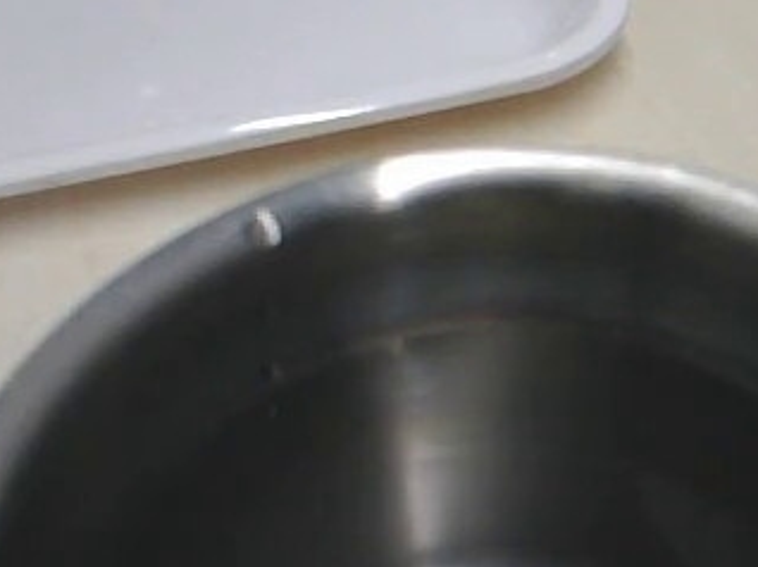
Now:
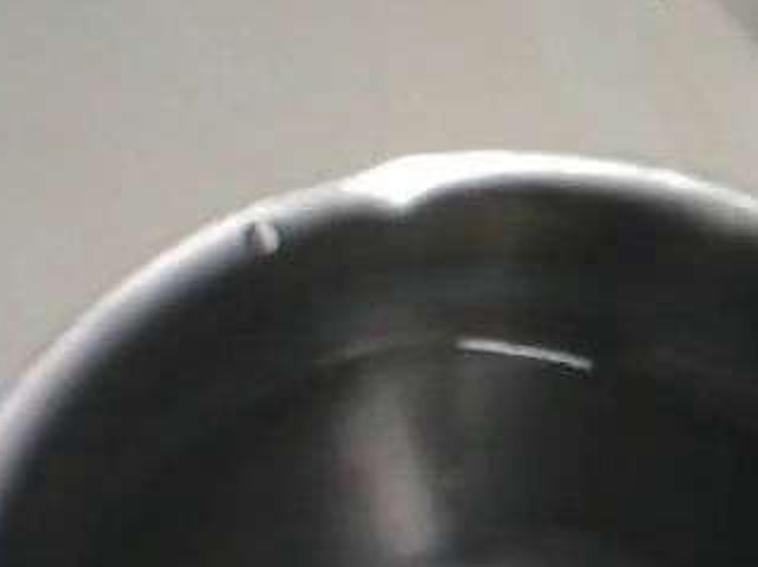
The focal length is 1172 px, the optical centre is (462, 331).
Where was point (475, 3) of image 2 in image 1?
out of view
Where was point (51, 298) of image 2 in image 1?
out of view
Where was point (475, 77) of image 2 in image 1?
out of view
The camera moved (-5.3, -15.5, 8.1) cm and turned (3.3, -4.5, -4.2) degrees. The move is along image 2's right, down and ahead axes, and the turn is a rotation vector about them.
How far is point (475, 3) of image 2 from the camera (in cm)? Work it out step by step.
Same point in image 1: out of view, so can't triangulate
Estimated depth ≈ 41.8 cm
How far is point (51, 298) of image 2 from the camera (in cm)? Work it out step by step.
Same point in image 1: out of view, so can't triangulate
Estimated depth ≈ 30.3 cm
